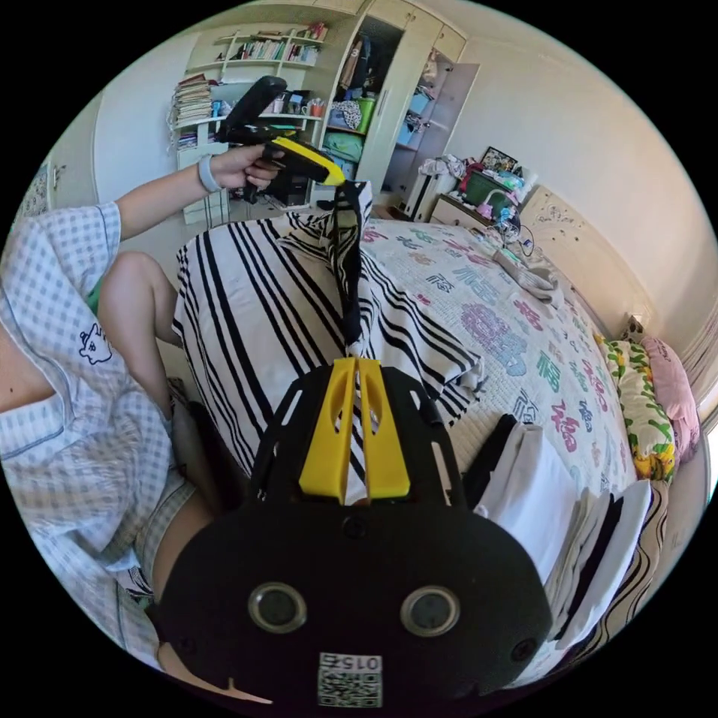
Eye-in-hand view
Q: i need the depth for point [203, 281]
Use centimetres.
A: Depth: 29.3 centimetres.
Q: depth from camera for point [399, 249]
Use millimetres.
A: Roughly 537 millimetres from the viewpoint.
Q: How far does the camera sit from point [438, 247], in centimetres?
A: Around 63.4 centimetres.
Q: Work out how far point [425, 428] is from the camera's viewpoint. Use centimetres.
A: 7.5 centimetres or so.
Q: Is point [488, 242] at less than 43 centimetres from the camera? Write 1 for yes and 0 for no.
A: 0
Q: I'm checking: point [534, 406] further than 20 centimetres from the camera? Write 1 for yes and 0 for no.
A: 1
